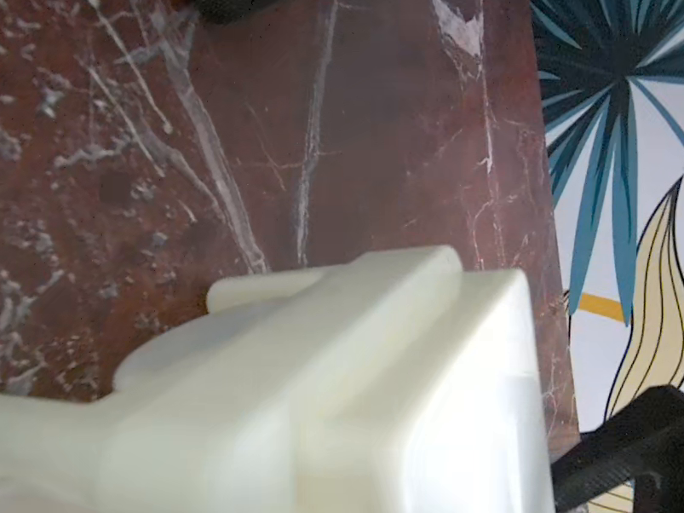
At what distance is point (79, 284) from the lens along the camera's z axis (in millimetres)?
133

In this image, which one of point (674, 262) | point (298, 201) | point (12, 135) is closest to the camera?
point (12, 135)

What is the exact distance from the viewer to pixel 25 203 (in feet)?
0.407

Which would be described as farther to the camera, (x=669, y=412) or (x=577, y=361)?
(x=577, y=361)

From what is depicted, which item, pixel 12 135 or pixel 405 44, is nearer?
pixel 12 135

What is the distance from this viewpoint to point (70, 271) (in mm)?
131

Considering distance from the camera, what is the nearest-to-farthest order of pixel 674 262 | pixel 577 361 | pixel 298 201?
pixel 298 201
pixel 674 262
pixel 577 361

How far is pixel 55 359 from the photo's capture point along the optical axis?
127 millimetres

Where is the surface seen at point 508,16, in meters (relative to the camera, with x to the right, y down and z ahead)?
(0.104, -0.142, 0.393)

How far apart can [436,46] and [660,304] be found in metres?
0.322

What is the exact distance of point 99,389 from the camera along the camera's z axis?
0.135 meters

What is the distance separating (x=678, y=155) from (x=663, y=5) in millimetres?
101

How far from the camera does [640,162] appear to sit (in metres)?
0.480

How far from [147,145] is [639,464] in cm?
15.6

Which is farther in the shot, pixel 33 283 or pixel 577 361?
pixel 577 361

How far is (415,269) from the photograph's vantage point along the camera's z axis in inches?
4.69

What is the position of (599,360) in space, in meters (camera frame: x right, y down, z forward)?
(0.230, 0.091, 0.539)

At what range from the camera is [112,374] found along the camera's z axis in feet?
0.455

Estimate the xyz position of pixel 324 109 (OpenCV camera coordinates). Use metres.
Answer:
(-0.008, -0.051, 0.221)

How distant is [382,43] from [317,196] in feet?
0.274

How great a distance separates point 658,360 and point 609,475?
40.3 cm

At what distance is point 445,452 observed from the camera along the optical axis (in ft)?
0.277
